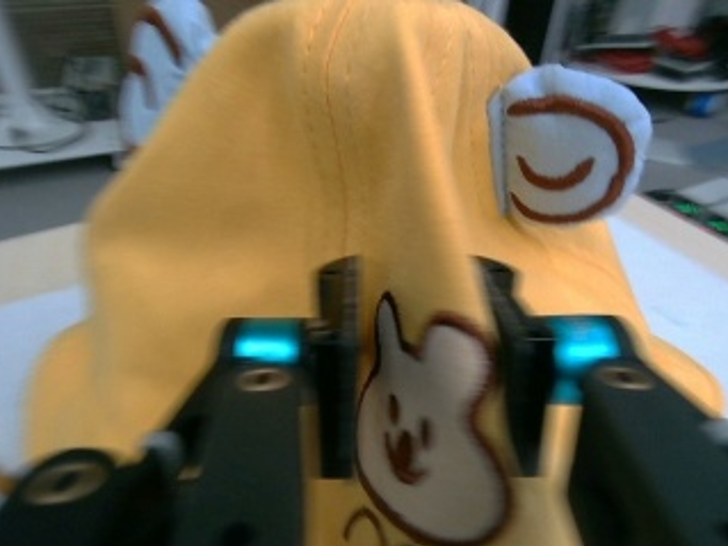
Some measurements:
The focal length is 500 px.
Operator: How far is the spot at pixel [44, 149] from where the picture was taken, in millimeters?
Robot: 1525 millimeters.
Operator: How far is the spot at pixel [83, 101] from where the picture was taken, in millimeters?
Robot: 1712 millimeters.
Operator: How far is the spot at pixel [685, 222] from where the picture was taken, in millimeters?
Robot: 315 millimeters.
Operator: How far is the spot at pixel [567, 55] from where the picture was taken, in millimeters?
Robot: 2426 millimeters.
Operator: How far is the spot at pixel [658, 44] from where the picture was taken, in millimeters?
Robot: 2323 millimeters.
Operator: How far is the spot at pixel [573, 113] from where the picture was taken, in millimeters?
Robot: 105 millimeters.
